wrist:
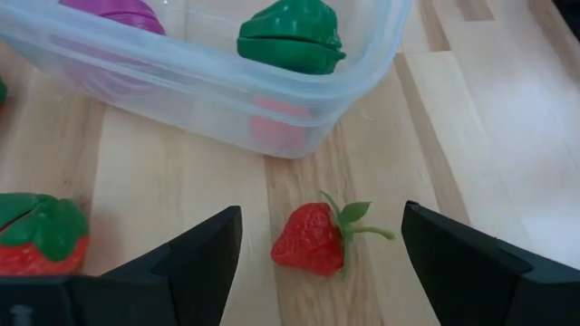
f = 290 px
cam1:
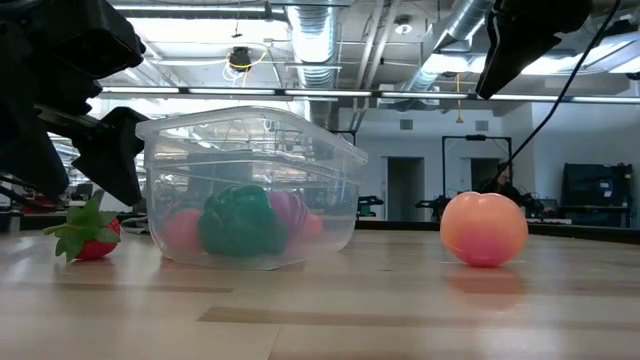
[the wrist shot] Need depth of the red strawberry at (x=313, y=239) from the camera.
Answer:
119 millimeters
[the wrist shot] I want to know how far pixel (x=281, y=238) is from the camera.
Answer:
130 millimeters
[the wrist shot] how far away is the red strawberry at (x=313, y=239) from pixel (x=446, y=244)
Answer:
53 millimeters
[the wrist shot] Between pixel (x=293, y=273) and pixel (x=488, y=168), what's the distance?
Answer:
125 millimeters
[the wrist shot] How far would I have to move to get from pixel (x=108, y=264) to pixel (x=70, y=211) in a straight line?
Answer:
31 millimeters
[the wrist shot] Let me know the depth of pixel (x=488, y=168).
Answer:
166 millimeters
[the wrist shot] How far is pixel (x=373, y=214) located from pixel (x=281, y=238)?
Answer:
52 millimeters
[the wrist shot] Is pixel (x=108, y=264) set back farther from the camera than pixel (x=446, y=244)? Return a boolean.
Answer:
true
